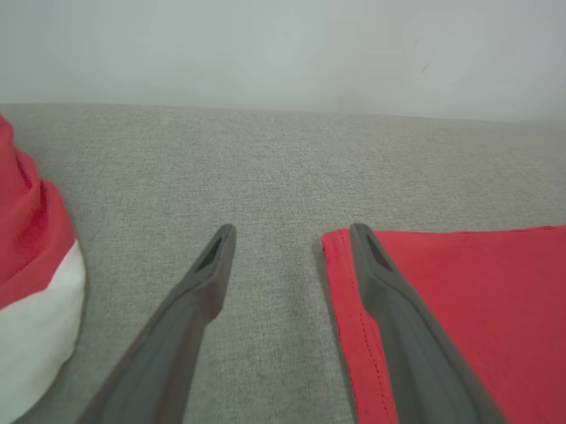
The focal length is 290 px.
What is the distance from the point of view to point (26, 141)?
0.186m

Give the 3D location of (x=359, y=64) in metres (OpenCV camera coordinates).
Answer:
(0.104, -0.201, 0.384)

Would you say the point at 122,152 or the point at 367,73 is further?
the point at 367,73

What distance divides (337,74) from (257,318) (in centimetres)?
36.2

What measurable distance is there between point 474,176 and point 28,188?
294mm

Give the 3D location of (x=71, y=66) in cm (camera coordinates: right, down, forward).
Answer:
(-24.4, -16.8, 32.0)

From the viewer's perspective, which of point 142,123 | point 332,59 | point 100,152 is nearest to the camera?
point 100,152

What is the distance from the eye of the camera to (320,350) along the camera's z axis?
0.125 meters

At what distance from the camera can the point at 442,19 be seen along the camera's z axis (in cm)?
35.7

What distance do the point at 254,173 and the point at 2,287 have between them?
0.133m

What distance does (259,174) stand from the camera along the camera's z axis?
190 millimetres

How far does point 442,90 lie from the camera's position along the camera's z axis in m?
0.439

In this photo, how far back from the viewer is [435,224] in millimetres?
183

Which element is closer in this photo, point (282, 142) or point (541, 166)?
point (282, 142)

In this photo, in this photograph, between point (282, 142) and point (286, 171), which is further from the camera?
point (282, 142)

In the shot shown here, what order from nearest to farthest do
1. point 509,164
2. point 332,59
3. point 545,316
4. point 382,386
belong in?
1. point 382,386
2. point 545,316
3. point 509,164
4. point 332,59

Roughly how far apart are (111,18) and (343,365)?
0.383 meters

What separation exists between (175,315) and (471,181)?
0.787ft

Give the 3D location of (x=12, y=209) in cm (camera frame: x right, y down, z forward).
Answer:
(-12.1, -0.1, 12.6)

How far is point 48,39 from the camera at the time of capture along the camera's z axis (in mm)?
296

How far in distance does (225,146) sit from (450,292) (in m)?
0.167

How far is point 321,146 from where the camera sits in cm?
22.6

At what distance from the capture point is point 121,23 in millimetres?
300
